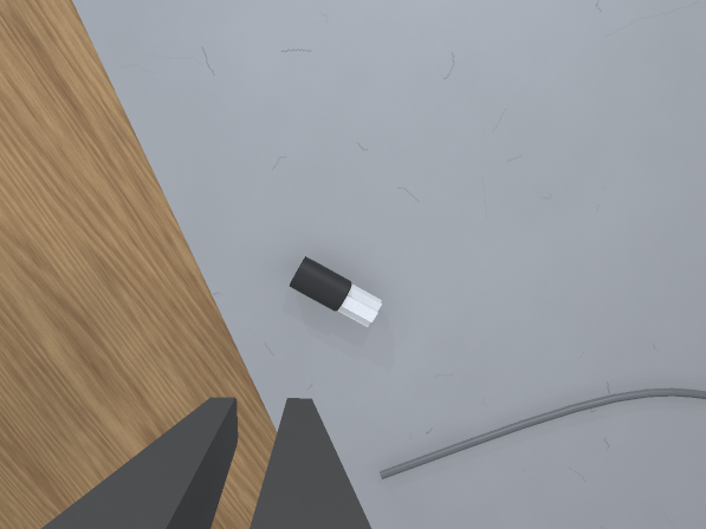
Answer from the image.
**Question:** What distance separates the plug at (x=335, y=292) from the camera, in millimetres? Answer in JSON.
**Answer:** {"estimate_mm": 222}

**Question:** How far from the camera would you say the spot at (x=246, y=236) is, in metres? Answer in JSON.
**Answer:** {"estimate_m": 0.230}

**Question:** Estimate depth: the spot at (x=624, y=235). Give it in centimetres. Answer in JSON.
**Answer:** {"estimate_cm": 23.0}

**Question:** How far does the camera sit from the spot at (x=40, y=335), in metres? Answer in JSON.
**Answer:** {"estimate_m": 0.241}

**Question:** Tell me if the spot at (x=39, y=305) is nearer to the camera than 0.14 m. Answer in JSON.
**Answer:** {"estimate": false}

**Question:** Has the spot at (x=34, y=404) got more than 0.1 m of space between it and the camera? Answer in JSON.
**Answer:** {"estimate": true}

